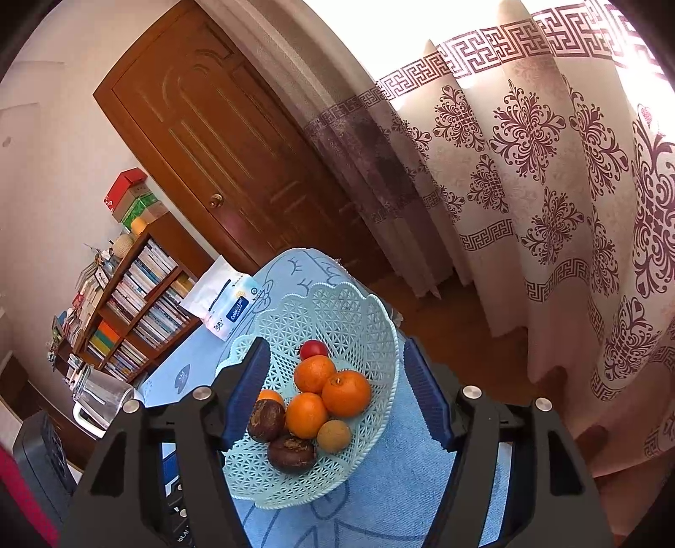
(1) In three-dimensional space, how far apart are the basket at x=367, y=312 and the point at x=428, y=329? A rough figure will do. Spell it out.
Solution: eight hundred ninety-one millimetres
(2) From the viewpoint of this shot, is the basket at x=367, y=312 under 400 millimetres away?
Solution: yes
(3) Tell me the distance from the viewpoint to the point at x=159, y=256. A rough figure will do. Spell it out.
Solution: one thousand one hundred thirty-five millimetres
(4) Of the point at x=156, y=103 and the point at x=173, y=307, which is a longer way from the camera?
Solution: the point at x=173, y=307
